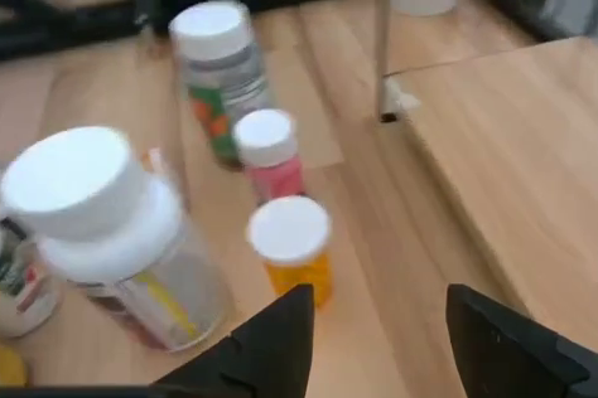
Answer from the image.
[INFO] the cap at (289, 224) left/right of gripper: Left
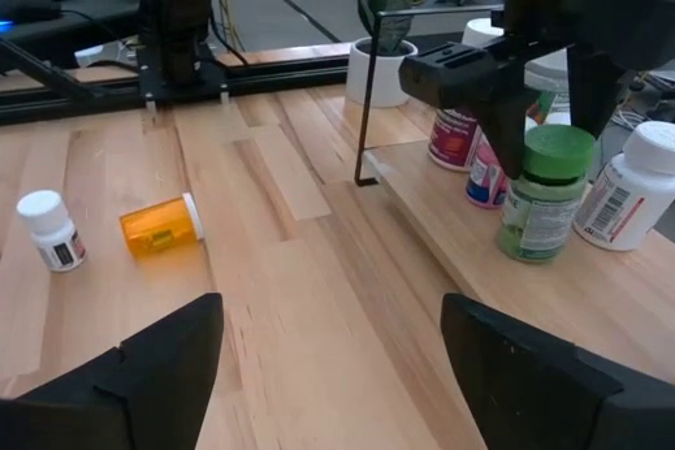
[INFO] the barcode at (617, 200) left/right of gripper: Right
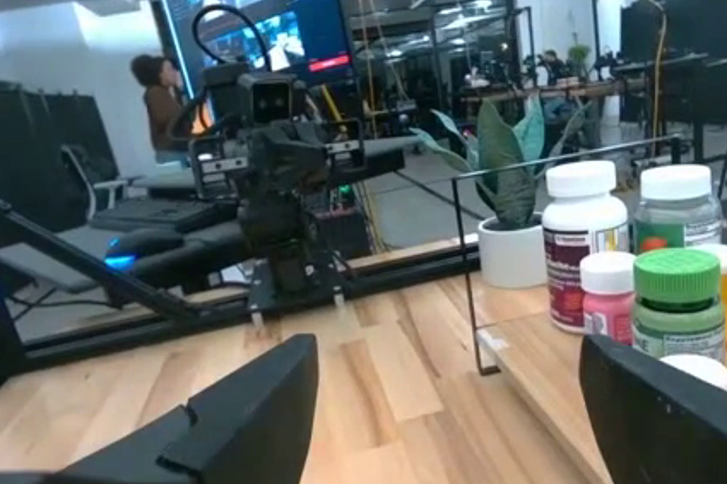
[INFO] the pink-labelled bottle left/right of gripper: Right
